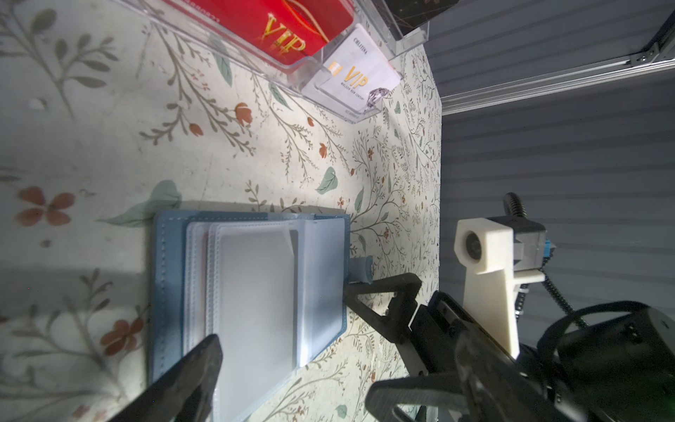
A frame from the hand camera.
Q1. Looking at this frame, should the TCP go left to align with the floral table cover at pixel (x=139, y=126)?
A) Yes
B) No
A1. A

